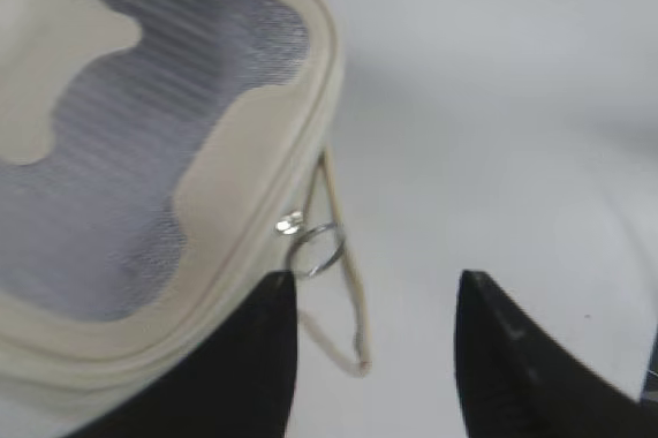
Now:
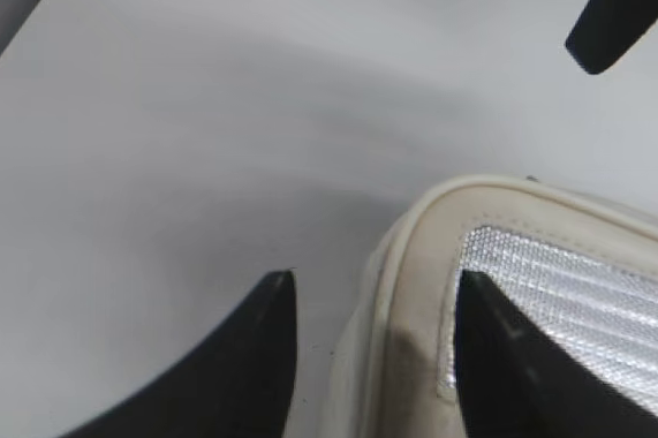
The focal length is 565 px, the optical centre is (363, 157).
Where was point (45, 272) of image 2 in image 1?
out of view
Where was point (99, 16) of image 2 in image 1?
out of view
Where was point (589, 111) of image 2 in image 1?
[410, 21]
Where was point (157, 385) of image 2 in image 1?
on the gripper
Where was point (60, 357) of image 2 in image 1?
out of view
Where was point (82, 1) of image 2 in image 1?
out of view
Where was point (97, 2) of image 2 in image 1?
out of view
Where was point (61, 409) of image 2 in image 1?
out of view
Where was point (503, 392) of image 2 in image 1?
on the gripper
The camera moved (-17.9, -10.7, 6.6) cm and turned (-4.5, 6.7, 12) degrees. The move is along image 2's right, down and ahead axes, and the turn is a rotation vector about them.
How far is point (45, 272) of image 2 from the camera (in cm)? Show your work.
Same point in image 1: out of view, so can't triangulate
Depth ≈ 29.4 cm
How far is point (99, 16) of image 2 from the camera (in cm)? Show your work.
Same point in image 1: out of view, so can't triangulate
Depth ≈ 37.3 cm
